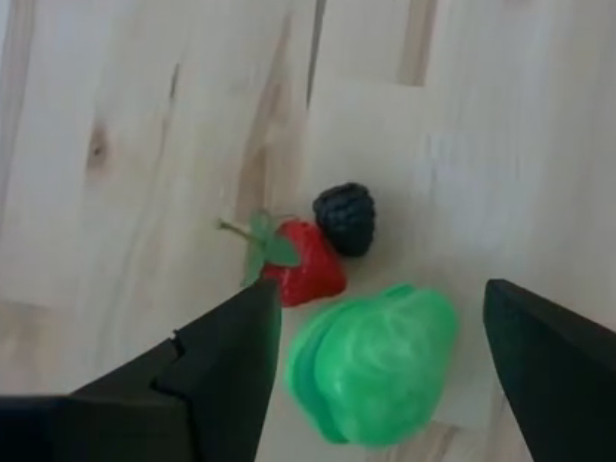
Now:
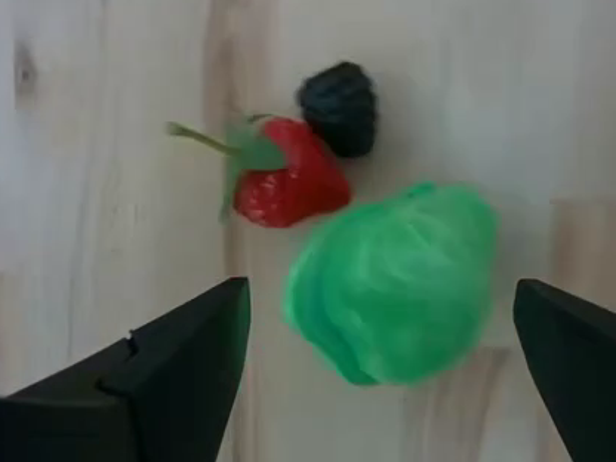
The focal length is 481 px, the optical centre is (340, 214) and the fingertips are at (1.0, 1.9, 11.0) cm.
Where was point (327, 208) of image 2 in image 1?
[326, 295]
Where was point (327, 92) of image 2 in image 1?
[337, 208]
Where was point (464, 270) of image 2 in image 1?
[424, 364]
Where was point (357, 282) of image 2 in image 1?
[342, 359]
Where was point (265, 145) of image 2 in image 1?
[285, 243]
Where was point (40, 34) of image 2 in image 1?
[115, 120]
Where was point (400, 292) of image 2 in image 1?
[374, 373]
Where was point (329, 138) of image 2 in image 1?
[335, 241]
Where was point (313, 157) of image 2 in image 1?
[320, 257]
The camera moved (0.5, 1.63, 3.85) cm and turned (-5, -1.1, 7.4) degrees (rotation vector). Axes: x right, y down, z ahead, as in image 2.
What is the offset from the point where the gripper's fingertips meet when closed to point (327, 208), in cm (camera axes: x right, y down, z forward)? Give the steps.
In image 1: (326, 295)
Lens distortion: small
With the camera's turn undone = (326, 295) rotated by (5, 1.1, -7.4) degrees = (343, 253)
Shift in y = 253 - 208 = 45 px
Pixels from centre = 253 - 214 = 39 px
Depth = (focal length · move down - pixels from centre · move ahead) / shift = (481 · 1.63 - 39 · 3.85) / 45 = (784.03 - 150.15) / 45 = 633.88 / 45 = 14.1 cm
Right of the camera = (x - centre x) · depth / focal length = (327 - 340) · 14.1 / 481 = -0.4 cm
Down from the camera = (y - centre y) · depth / focal length = (208 - 214) · 14.1 / 481 = -0.2 cm
Offset = (right, down, depth) - fingertips = (-0.4, -0.2, 14.1) - (1.0, 1.9, 11.0) = (-1.4, -2.1, 3.1) cm
Between the fingers? no
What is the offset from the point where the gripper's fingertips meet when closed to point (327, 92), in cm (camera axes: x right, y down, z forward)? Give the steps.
In image 1: (337, 208)
Lens distortion: small
With the camera's turn undone = (337, 208) rotated by (5, 1.1, -7.4) degrees = (343, 166)
Shift in y = 166 - 92 = 74 px
Pixels from centre = 166 - 214 = -48 px
Depth = (focal length · move down - pixels from centre · move ahead) / shift = (481 · 1.63 - (-48) · 3.85) / 74 = (784.03 - (-184.8)) / 74 = 968.83 / 74 = 13.1 cm
Right of the camera = (x - centre x) · depth / focal length = (327 - 340) · 13.1 / 481 = -0.4 cm
Down from the camera = (y - centre y) · depth / focal length = (92 - 214) · 13.1 / 481 = -3.3 cm
Offset = (right, down, depth) - fingertips = (-0.4, -3.3, 13.1) - (1.0, 1.9, 11.0) = (-1.4, -5.2, 2.1) cm
Between the fingers? no
